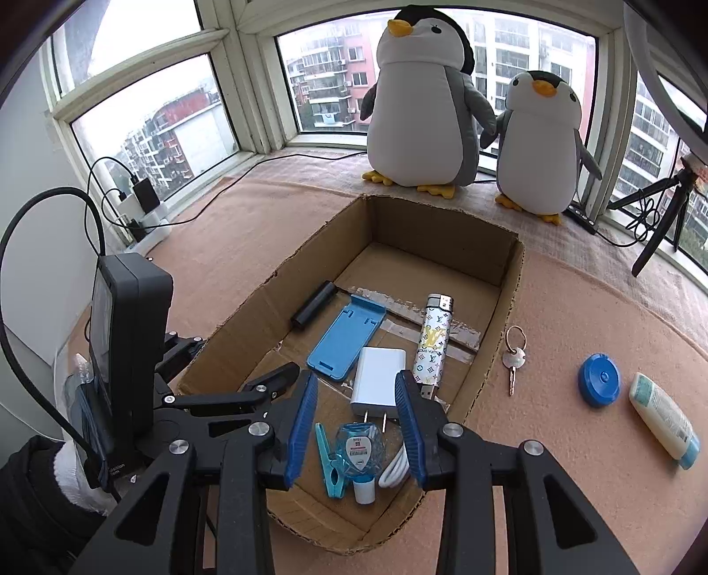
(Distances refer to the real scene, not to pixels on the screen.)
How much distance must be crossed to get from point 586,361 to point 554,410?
0.191 ft

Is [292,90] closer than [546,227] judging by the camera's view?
No

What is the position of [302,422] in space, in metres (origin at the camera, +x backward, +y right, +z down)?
(-0.085, -0.017, 0.039)

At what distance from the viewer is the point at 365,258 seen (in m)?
0.29

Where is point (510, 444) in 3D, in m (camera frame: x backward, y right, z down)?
(-0.166, 0.119, 0.106)

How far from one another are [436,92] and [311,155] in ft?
1.15

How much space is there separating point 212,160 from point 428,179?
548 millimetres

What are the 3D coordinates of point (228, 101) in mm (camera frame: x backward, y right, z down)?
(-483, -316, -515)

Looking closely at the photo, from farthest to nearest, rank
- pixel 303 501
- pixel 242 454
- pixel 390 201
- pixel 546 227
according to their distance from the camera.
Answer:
pixel 546 227 > pixel 390 201 > pixel 303 501 > pixel 242 454

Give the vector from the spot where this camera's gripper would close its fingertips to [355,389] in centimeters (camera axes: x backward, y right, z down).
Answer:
(-5.2, -0.1, 2.0)

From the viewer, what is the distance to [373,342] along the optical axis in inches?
9.24

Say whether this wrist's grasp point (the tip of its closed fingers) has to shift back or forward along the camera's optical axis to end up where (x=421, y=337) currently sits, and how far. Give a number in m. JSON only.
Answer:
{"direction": "forward", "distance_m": 0.064}

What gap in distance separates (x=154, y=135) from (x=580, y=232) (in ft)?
2.86

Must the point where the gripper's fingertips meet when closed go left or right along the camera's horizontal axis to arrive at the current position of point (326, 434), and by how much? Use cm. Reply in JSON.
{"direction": "left", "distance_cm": 2.2}

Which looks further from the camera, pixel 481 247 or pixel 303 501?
pixel 481 247

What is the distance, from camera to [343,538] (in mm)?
123

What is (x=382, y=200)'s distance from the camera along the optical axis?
0.877ft

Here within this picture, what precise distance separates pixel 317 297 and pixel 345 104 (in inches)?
20.25

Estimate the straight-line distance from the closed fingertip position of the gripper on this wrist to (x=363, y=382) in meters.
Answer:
0.06

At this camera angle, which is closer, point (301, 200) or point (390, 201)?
point (390, 201)

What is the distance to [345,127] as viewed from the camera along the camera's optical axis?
0.55 metres

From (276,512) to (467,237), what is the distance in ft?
0.86

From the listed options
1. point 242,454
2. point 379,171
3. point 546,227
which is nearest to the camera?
point 242,454

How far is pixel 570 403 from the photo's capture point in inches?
6.74

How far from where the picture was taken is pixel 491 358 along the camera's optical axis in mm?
146

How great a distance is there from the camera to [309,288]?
25.2cm

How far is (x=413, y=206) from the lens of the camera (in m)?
0.25
